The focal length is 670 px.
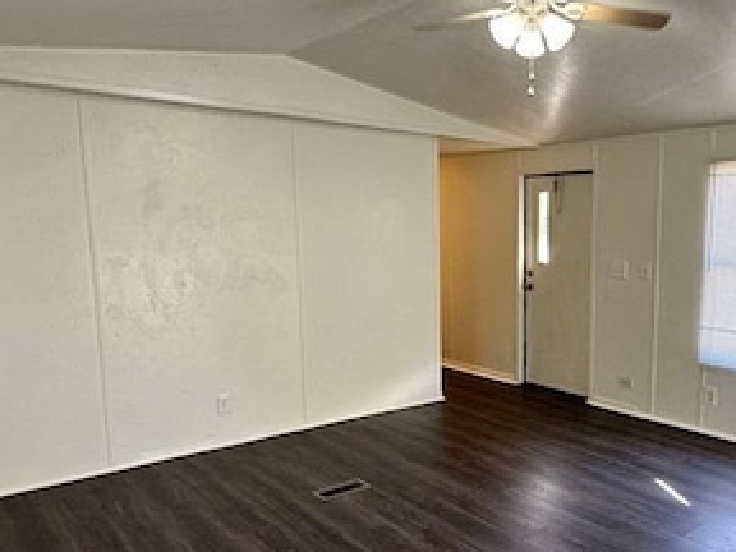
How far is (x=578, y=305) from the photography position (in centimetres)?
564

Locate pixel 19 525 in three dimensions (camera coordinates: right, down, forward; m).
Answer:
(-1.68, 1.28, 3.74)

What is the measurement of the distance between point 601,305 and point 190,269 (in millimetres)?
3138

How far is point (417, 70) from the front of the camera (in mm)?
4360

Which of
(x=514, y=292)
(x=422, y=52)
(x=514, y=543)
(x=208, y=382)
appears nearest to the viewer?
(x=514, y=543)

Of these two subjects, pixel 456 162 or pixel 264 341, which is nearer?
pixel 264 341

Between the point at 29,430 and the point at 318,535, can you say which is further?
the point at 29,430

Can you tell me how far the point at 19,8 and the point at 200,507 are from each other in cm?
249

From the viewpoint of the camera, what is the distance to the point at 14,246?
4.15 metres

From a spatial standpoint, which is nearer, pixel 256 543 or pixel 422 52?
pixel 256 543

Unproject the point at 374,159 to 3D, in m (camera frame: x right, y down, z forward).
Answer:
(0.12, -0.87, 5.28)

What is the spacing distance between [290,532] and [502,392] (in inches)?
123

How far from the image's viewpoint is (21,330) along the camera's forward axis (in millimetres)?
4178

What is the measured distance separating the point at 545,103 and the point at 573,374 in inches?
96.9

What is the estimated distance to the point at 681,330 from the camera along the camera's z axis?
4651 millimetres

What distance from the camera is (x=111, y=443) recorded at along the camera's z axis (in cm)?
446

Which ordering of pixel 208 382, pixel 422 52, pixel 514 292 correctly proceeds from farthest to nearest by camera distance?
pixel 514 292 → pixel 208 382 → pixel 422 52

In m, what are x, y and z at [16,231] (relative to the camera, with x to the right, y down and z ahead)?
(-1.82, -0.22, 4.16)

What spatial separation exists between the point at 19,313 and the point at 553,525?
3124 millimetres

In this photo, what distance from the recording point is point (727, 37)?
2.99 metres

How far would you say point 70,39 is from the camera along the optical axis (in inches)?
155

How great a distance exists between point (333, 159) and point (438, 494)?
257cm

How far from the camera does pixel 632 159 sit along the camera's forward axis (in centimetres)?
503
